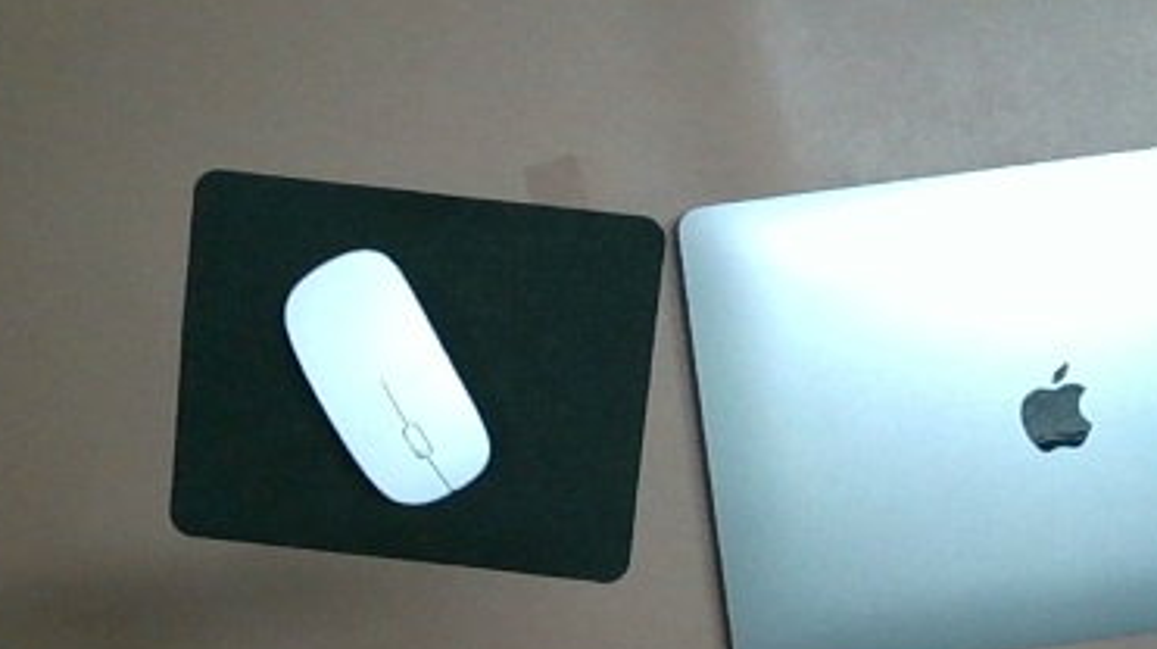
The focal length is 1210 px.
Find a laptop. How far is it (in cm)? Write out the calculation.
Pixel: (1071, 400)
Endpoints: (1023, 168), (1083, 638)
Size in the image = sqrt((1083 - 1023)^2 + (638 - 168)^2) = 474 px
Actual size: about 20.8 cm
Distance from the camera = focal length * actual size / size in the image = 1210 * 20.8 / 474 = 53.1 cm
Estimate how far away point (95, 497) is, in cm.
53.6
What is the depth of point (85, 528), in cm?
53.8
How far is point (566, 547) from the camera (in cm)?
53.7
